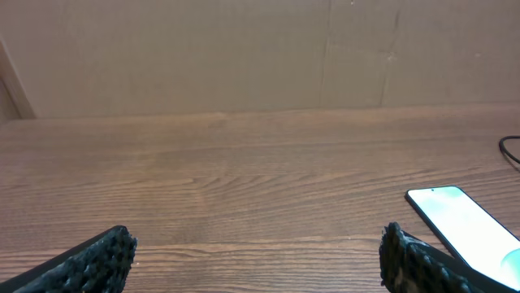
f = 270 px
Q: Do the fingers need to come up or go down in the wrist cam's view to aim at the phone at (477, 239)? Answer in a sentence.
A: Head down to aim at the phone at (477, 239).
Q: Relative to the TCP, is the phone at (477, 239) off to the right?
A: yes
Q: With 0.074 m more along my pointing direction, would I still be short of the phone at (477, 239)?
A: yes
